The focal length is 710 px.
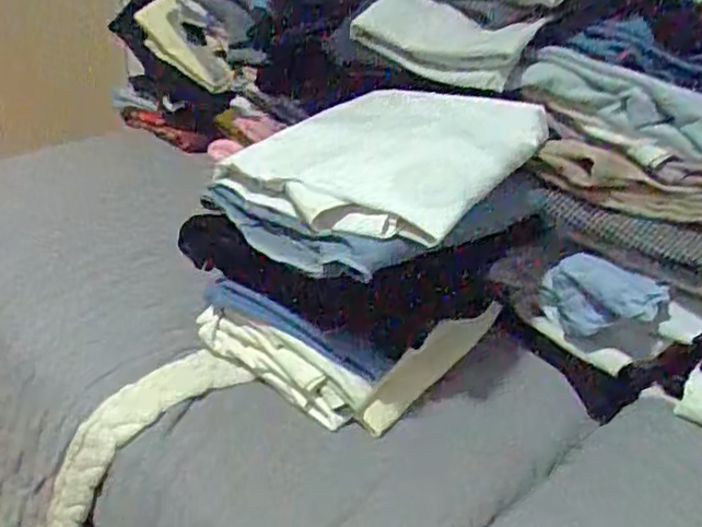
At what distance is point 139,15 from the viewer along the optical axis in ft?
3.648

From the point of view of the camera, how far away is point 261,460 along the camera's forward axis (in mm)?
561

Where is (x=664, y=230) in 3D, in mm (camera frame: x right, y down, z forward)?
(272, -29, 618)

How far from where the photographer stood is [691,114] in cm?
60.8

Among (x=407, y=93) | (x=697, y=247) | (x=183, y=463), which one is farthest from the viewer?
(x=407, y=93)

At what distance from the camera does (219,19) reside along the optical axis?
3.337 ft

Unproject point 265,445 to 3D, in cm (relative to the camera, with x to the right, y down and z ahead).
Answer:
(-6.9, 14.6, 57.2)

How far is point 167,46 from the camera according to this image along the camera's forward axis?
1.127m

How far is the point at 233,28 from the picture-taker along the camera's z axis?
965 mm

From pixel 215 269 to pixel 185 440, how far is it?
154 mm

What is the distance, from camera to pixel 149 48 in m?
1.171

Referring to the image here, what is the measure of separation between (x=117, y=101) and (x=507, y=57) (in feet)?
2.854

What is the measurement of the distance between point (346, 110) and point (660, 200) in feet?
0.991

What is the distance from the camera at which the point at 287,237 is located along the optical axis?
55.9cm

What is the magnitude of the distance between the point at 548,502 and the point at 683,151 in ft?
1.033

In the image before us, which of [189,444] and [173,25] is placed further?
[173,25]

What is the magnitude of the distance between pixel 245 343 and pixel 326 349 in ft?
0.263

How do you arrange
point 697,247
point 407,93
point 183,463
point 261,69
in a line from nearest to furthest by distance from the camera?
1. point 183,463
2. point 697,247
3. point 407,93
4. point 261,69

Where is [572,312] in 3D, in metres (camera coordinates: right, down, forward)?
(0.207, 0.045, 0.664)

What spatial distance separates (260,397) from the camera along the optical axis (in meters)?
0.608

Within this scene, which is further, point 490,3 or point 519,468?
point 490,3

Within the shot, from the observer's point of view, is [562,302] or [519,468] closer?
[519,468]

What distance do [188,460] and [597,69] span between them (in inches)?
18.94
